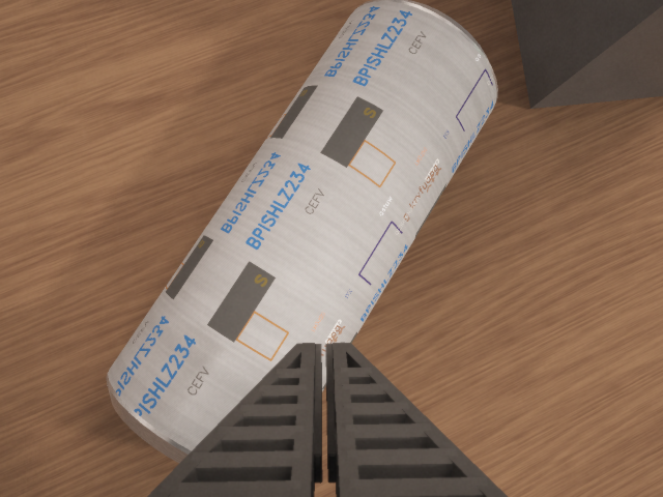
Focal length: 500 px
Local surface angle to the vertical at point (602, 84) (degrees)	0
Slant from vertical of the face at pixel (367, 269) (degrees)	49
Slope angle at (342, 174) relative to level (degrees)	4
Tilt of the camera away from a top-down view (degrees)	9
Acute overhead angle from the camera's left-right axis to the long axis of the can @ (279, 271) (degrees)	58
